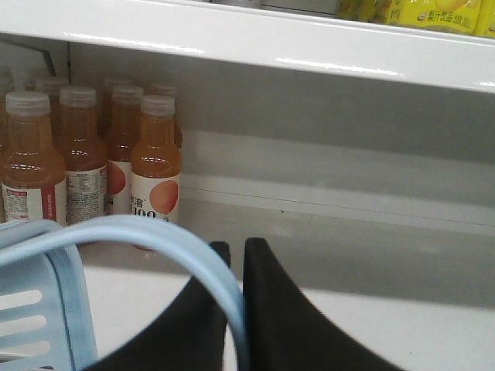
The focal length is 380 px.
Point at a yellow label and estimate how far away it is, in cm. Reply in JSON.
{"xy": [451, 15], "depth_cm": 29.7}
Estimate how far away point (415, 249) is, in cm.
60.5
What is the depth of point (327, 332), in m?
0.069
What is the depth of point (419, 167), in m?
0.631
